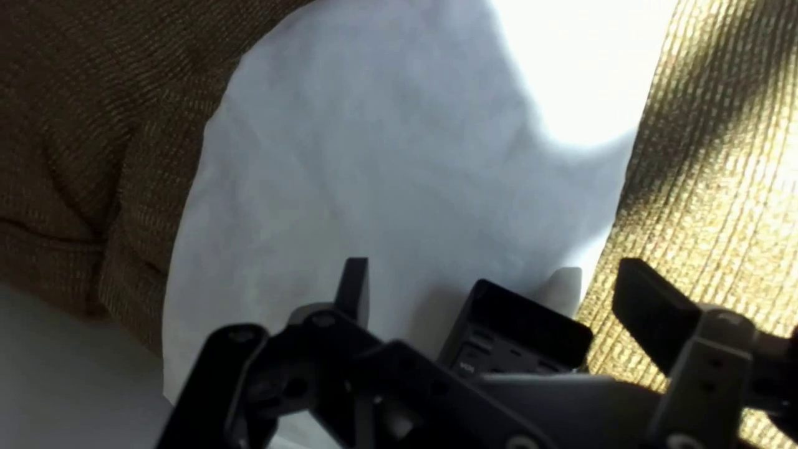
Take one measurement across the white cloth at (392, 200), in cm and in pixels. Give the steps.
Real span ≈ 19.7 cm
Edge pixels: (187, 200), (617, 200)
Span in pixels = 617 − 187 = 430 px
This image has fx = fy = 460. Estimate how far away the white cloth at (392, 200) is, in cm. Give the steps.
Depth = focal length × real span ÷ span in pixels = 460 × 19.7 ÷ 430 = 21.1 cm
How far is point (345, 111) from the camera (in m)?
0.205
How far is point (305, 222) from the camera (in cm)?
20.8
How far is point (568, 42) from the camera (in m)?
0.197
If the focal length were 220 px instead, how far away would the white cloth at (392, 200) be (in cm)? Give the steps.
Depth = focal length × real span ÷ span in pixels = 220 × 19.7 ÷ 430 = 10.1 cm
